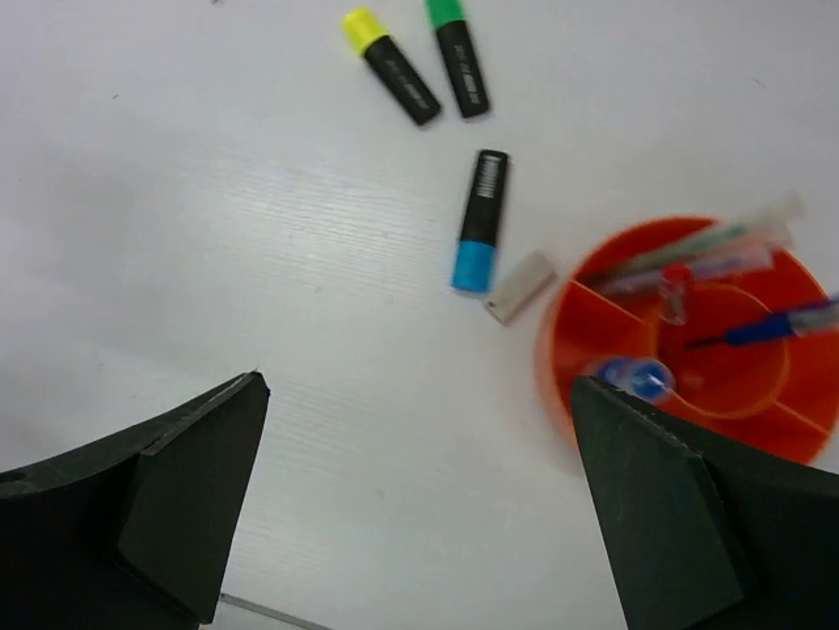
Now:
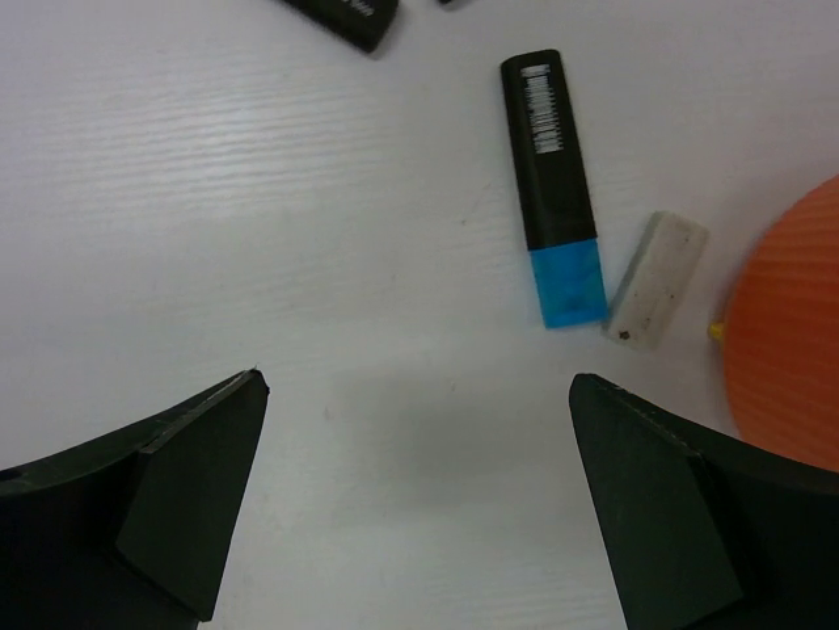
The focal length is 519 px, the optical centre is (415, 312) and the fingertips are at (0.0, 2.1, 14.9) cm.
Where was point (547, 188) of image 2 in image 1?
[476, 213]
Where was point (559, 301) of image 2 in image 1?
[464, 272]
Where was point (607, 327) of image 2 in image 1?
[484, 297]
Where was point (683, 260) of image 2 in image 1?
[537, 277]
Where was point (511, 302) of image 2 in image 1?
[440, 269]
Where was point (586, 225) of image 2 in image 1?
[490, 238]
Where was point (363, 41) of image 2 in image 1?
[416, 118]
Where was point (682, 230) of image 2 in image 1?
[543, 261]
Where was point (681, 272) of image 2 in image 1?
[534, 283]
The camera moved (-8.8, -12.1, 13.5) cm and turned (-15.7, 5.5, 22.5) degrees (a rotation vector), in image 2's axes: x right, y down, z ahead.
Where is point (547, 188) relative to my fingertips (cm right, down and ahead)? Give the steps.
Match in image 1: (476, 213)
Lens distortion: small
Corrected for the turn = (476, 213) rotated by (15.7, -5.5, -22.5) degrees = (354, 50)
Parallax in x = 354 − 547 = -193 px
Pixels from centre = 354 − 415 = -61 px
Depth = (focal length × move right − pixels from centre × move ahead) ÷ parallax = (519 × (-8.8) − (-61) × 13.5) ÷ (-193) = (-4567.2 − (-823.5)) ÷ (-193) = -3743.7 ÷ (-193) = 19.4 cm
Right of the camera = (x − centre x) × depth ÷ focal length = (547 − 415) × 19.4 ÷ 519 = 4.9 cm
Down from the camera = (y − centre y) × depth ÷ focal length = (188 − 312) × 19.4 ÷ 519 = -4.6 cm
Offset = (right, down, depth) − fingertips = (4.9, -4.6, 19.4) − (0.0, 2.1, 14.9) = (4.9, -6.7, 4.5) cm
Between the fingers? no
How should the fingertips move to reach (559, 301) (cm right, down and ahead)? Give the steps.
Match in image 1: (464, 272)
Lens distortion: small
Corrected for the turn = (464, 272) rotated by (15.7, -5.5, -22.5) degrees = (367, 119)
Parallax in x = 367 − 559 = -192 px
Pixels from centre = 367 − 415 = -48 px
Depth = (focal length × move right − pixels from centre × move ahead) ÷ parallax = (519 × (-8.8) − (-48) × 13.5) ÷ (-192) = (-4567.2 − (-648)) ÷ (-192) = -3919.2 ÷ (-192) = 20.4 cm
Right of the camera = (x − centre x) × depth ÷ focal length = (559 − 415) × 20.4 ÷ 519 = 5.7 cm
Down from the camera = (y − centre y) × depth ÷ focal length = (301 − 312) × 20.4 ÷ 519 = -0.4 cm
Offset = (right, down, depth) − fingertips = (5.7, -0.4, 20.4) − (0.0, 2.1, 14.9) = (5.7, -2.5, 5.5) cm
Between the fingers? no
